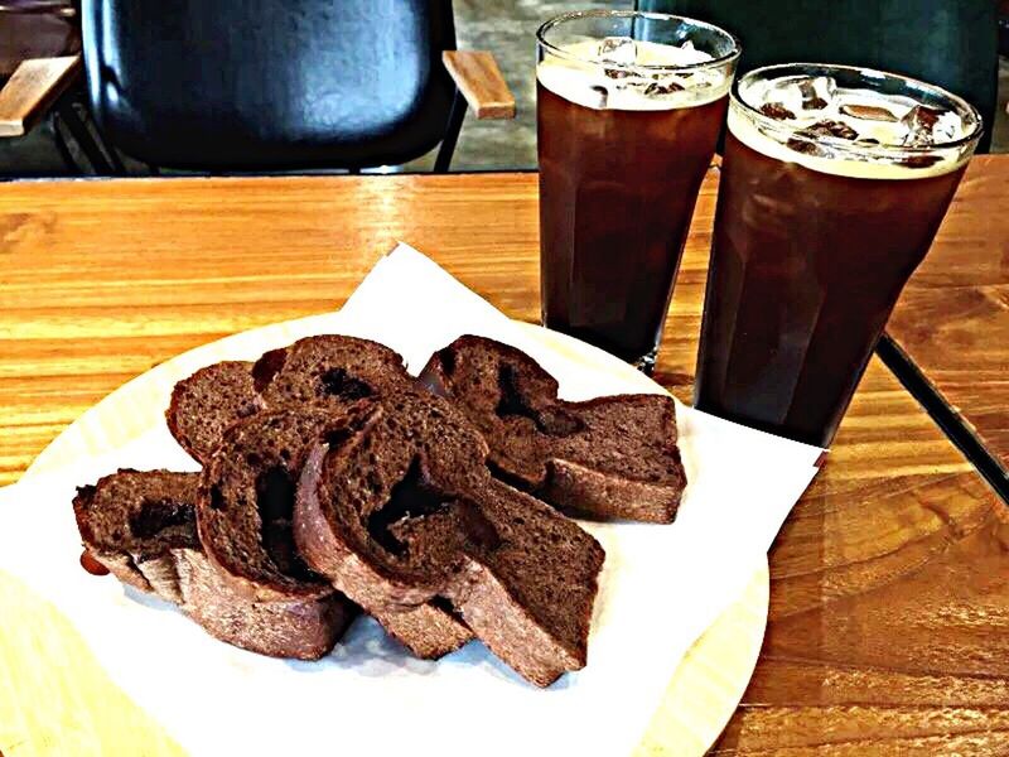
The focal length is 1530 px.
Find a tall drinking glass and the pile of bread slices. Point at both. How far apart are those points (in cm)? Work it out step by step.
Tall drinking glass: at (819, 235), depth ≈ 54.3 cm
Pile of bread slices: at (386, 502), depth ≈ 51.2 cm
Gap across the image ≈ 17.8 cm
Depth gap = 54.3 − 51.2 = 3.1 cm
Total distance = √(gap across the image² + depth gap²) = √(17.8² + 3.1²) = 18.1 cm
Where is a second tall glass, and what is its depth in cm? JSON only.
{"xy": [622, 165], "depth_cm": 59.9}
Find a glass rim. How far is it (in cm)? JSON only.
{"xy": [860, 148], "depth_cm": 51.3}
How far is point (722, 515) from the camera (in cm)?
55.1
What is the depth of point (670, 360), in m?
0.666
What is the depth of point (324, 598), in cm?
48.7
